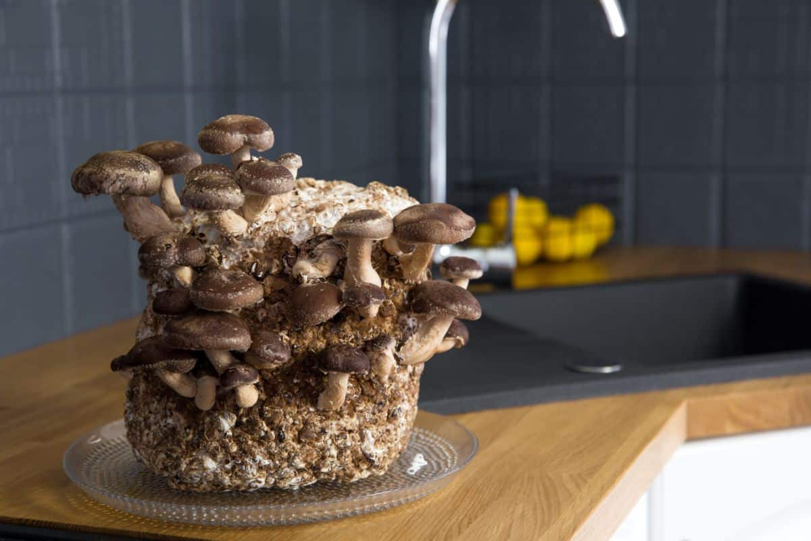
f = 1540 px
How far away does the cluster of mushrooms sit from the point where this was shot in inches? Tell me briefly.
I'd estimate 35.3 in.

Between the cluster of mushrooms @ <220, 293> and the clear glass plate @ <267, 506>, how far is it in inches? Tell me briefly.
Straight line: 5.8 in.

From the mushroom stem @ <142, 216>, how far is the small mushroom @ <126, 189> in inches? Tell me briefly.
~1.6 in

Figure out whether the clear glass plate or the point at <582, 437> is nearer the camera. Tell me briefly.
The clear glass plate sits closer.

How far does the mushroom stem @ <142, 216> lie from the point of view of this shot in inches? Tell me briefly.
Somewhere near 38.2 in.

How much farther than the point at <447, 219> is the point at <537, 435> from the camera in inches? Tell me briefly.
I'd say 9.1 in.

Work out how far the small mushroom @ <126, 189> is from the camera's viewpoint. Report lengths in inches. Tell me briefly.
I'd say 36.8 in.

